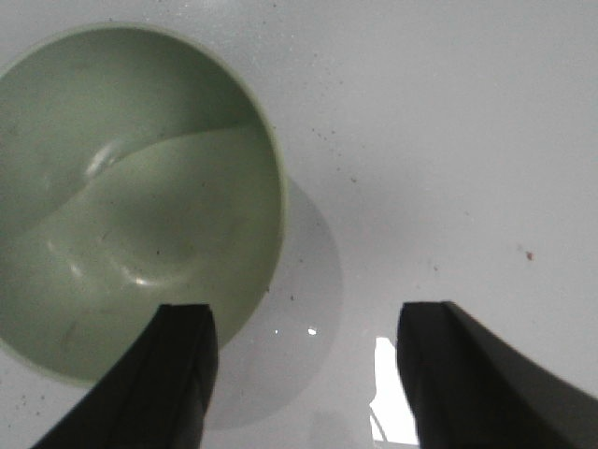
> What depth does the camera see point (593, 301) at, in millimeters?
214 millimeters
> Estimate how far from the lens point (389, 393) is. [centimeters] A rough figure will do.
22 centimeters
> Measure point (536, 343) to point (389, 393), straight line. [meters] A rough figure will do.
0.07 meters
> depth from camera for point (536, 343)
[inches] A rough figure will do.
8 inches
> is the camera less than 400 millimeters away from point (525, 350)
yes
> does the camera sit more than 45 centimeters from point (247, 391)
no
